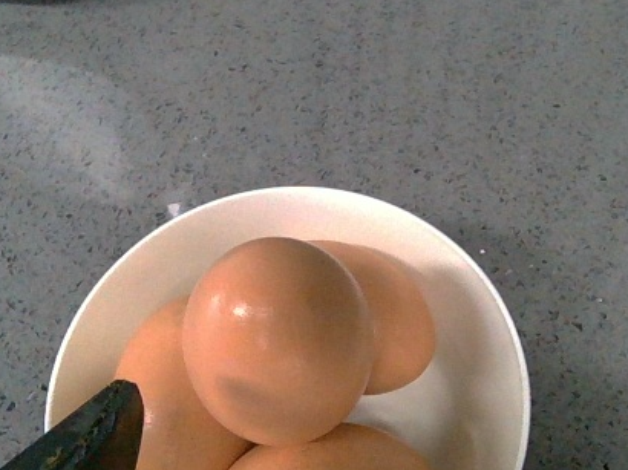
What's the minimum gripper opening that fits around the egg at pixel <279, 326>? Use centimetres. 4.0 centimetres
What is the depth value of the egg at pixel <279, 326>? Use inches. 4.7 inches
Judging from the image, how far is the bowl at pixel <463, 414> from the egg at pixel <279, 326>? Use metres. 0.073 metres
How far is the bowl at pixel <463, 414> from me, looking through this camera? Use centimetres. 16.7 centimetres
